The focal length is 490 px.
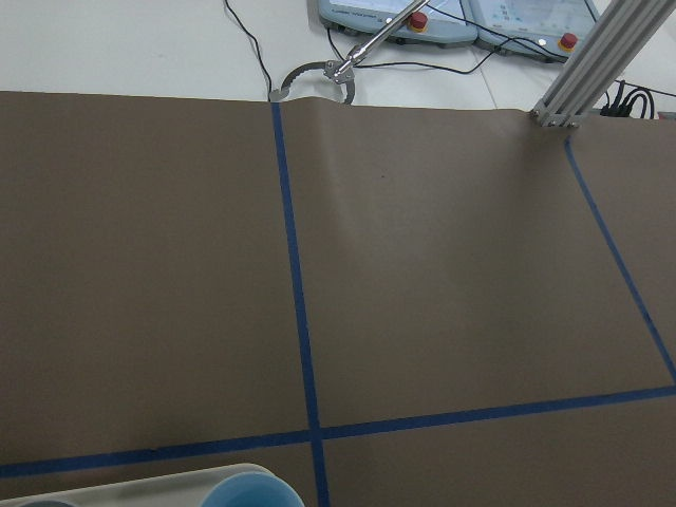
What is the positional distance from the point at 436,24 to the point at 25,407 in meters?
0.85

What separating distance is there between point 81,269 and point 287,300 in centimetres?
19.5

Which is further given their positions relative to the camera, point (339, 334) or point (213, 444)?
point (339, 334)

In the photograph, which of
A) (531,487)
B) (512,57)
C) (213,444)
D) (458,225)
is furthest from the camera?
(512,57)

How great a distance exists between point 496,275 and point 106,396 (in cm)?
40.9

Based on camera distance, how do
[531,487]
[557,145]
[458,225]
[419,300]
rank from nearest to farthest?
[531,487] → [419,300] → [458,225] → [557,145]

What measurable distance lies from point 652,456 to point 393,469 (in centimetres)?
26.6

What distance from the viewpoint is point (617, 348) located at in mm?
534

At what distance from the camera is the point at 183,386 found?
427 mm

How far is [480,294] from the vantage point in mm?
533

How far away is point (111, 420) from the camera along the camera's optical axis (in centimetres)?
40.3

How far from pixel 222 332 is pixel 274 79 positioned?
477 millimetres

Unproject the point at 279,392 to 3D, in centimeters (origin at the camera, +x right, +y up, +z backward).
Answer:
(-5.3, -12.2, -44.1)

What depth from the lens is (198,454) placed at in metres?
0.40

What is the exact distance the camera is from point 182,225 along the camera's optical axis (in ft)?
1.65

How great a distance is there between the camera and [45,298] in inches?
17.37

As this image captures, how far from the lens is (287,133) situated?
0.59m

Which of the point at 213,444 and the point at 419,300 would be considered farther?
the point at 419,300

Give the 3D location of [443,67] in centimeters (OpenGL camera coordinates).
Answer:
(18.8, 34.1, -88.4)

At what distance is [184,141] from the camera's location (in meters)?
0.56

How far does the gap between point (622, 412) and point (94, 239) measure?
0.56 metres

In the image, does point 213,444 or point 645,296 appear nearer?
point 213,444

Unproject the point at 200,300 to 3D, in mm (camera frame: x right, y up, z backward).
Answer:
(-132, -42, -468)
